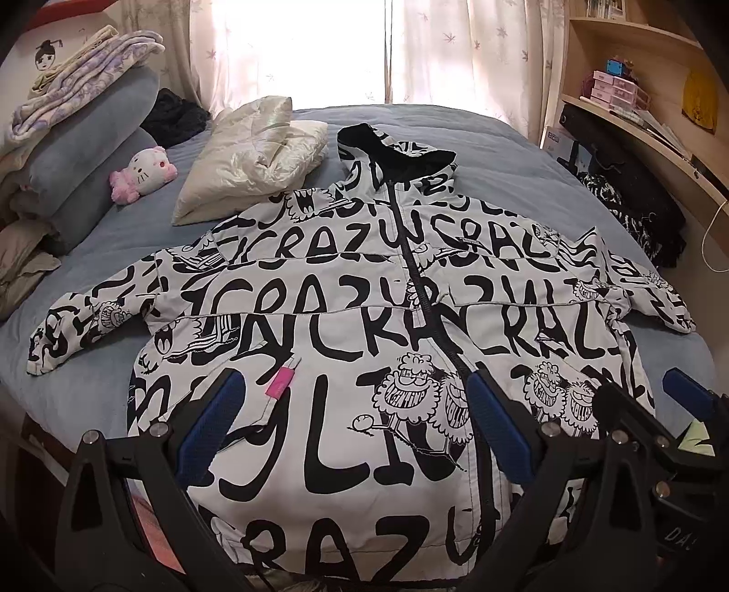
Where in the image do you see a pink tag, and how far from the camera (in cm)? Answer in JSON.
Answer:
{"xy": [283, 382], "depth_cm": 25.7}

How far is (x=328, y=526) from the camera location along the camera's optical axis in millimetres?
161

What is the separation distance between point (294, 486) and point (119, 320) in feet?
1.116

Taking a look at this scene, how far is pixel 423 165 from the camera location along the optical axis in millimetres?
581

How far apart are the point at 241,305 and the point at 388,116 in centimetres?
109.4

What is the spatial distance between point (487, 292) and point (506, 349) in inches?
3.60

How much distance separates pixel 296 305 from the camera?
0.343 meters

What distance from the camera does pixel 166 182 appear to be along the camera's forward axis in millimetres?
680

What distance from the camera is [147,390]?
0.248m

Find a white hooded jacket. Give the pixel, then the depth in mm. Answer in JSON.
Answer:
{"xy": [318, 318], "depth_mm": 327}

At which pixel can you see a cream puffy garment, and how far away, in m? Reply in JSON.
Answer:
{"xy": [255, 154], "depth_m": 0.467}

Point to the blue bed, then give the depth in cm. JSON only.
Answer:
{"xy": [479, 136], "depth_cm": 88.0}

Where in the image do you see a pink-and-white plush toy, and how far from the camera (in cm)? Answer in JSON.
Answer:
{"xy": [146, 173], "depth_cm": 62.8}

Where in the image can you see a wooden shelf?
(662, 82)

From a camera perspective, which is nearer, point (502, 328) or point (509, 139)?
point (502, 328)

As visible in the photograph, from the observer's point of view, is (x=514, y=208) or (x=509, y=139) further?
(x=509, y=139)

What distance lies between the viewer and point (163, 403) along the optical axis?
9.30 inches

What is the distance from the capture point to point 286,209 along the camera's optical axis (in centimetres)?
49.3

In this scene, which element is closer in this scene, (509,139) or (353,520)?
(353,520)

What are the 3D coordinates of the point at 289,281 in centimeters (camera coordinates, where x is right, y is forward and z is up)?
(-9.4, 37.2, 1.4)

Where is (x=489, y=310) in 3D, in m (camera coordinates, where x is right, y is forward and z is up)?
(0.169, 0.338, -0.024)

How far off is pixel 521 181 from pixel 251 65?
4.936 feet

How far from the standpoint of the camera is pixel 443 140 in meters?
0.823
